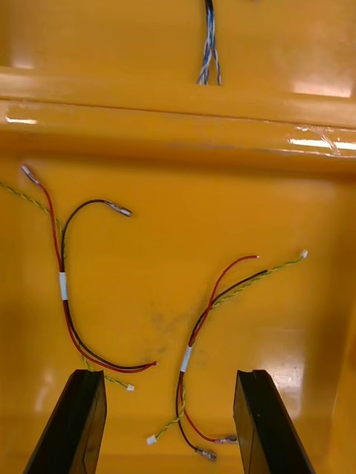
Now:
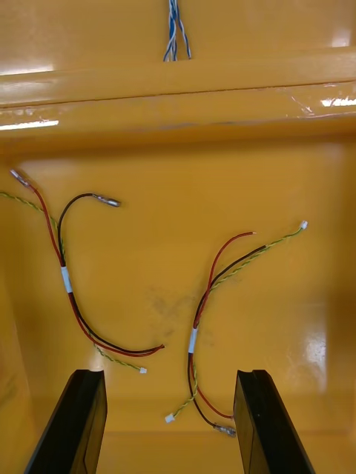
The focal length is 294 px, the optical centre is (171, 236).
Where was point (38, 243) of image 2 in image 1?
[38, 245]
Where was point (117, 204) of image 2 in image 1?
[129, 214]
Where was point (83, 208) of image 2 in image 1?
[92, 214]
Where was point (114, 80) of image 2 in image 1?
[163, 94]
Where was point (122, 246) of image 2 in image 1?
[128, 257]
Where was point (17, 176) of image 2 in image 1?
[28, 173]
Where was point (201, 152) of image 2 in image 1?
[218, 174]
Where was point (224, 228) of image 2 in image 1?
[230, 249]
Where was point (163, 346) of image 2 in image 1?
[155, 363]
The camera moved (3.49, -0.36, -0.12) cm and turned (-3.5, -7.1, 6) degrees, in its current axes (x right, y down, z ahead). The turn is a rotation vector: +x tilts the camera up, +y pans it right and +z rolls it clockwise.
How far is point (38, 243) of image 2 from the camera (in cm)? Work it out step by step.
Match in image 1: (38, 245)
Lens distortion: small
With the camera's turn undone = (38, 245) rotated by (3.5, 7.1, -6) degrees = (80, 238)
Parallax in x = 80 − 38 = 42 px
Pixels from centre = 80 − 171 = -91 px
Depth = (focal length × move right − pixels from centre × move ahead) ÷ parallax = (294 × 3.49 − (-91) × (-0.12)) ÷ 42 = (1026.06 − 10.92) ÷ 42 = 1015.14 ÷ 42 = 24.2 cm
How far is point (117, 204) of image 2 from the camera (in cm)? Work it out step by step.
Match in image 1: (129, 214)
Lens distortion: small
With the camera's turn undone = (129, 214) rotated by (3.5, 7.1, -6) degrees = (163, 199)
Parallax in x = 163 − 117 = 46 px
Pixels from centre = 163 − 171 = -8 px
Depth = (focal length × move right − pixels from centre × move ahead) ÷ parallax = (294 × 3.49 − (-8) × (-0.12)) ÷ 46 = (1026.06 − 0.96) ÷ 46 = 1025.1 ÷ 46 = 22.3 cm
